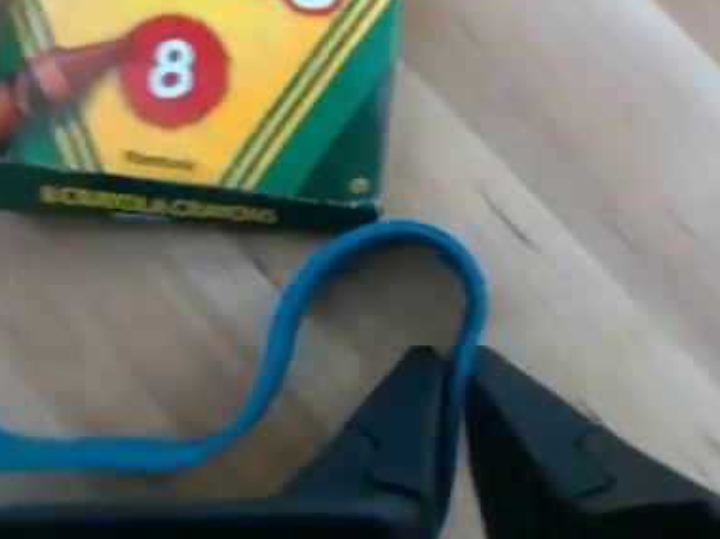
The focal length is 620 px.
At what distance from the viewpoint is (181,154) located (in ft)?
0.303

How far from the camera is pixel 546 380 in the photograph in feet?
0.328

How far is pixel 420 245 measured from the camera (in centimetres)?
10.0

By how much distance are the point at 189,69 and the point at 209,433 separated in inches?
2.24

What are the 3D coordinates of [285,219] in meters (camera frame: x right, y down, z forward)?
(-0.011, -0.008, 0.095)

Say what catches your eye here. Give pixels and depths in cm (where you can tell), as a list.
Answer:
- blue rubber band (71,454)
- yellow crayon box (190,61): 9.3 cm

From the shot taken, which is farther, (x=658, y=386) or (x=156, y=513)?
(x=658, y=386)

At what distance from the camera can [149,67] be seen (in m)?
0.093

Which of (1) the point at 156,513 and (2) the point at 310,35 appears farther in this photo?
(2) the point at 310,35

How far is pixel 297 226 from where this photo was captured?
9.6cm

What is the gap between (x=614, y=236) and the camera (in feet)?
0.334

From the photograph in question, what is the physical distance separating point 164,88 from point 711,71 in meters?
0.092

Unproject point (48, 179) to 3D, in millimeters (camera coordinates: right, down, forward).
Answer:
(-46, -13, 93)

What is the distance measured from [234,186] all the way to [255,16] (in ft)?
0.085

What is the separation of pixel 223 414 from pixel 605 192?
0.074m

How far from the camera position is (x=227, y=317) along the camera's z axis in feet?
0.338

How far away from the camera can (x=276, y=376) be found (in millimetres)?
99

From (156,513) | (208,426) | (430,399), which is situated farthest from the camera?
(208,426)
